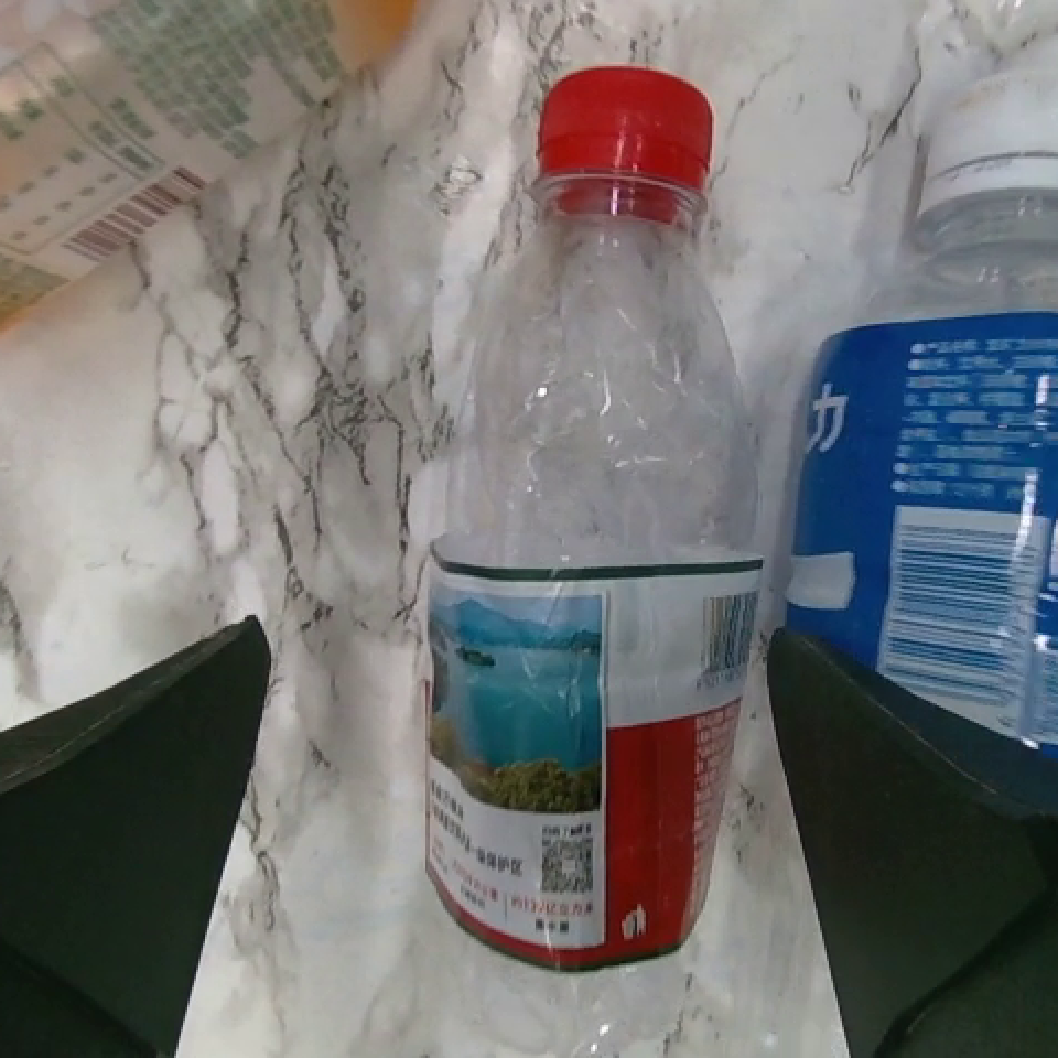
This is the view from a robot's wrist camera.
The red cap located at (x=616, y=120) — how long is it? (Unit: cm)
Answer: About 3.0 cm.
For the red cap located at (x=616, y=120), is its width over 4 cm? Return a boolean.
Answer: false
